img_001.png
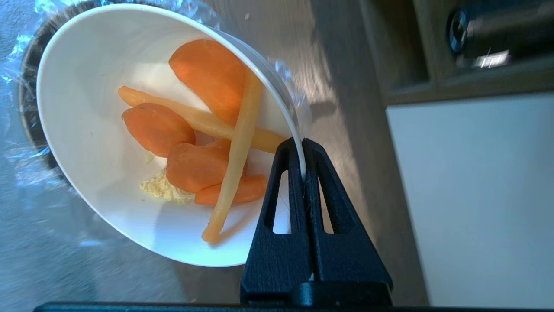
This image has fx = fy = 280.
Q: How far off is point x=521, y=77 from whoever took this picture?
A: 192 millimetres
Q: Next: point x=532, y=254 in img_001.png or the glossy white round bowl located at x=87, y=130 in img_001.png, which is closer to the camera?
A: the glossy white round bowl located at x=87, y=130 in img_001.png
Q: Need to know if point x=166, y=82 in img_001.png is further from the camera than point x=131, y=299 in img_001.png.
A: no
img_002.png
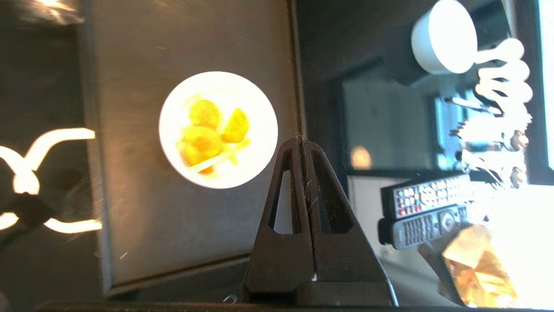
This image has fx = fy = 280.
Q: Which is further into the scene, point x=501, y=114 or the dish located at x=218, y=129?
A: point x=501, y=114
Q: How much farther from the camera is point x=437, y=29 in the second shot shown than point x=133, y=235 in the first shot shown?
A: 314 millimetres
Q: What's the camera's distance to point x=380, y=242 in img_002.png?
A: 432 millimetres
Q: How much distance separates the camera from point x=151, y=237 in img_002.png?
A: 302 millimetres
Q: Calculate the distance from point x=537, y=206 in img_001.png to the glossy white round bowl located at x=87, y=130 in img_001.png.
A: 306 millimetres
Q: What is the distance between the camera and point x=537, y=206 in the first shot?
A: 211 millimetres
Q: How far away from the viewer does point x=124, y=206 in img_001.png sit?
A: 146 millimetres
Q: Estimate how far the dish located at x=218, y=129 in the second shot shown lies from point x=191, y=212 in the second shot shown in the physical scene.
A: 100 millimetres
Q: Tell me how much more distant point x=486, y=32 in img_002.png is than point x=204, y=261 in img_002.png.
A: 251 millimetres
